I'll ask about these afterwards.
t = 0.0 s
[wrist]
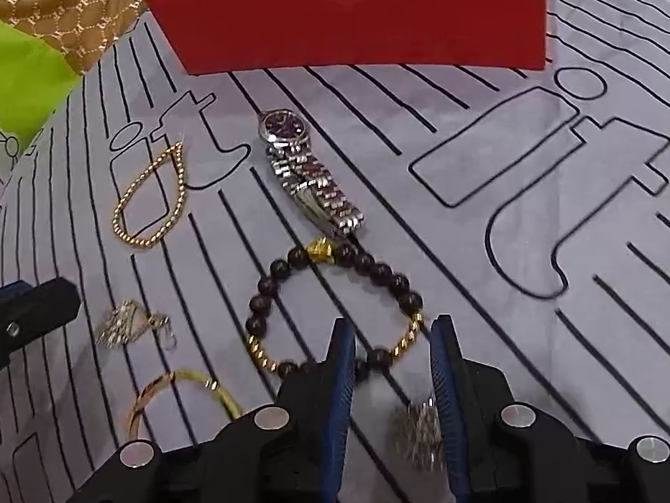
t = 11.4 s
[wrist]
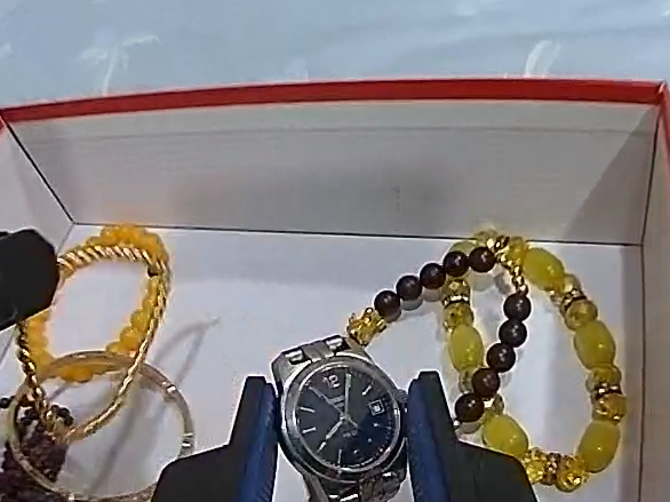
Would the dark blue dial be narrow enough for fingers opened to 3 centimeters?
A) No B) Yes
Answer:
B)
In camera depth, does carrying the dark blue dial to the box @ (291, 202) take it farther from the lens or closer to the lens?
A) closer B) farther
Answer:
B)
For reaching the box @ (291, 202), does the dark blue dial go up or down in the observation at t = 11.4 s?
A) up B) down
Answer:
A)
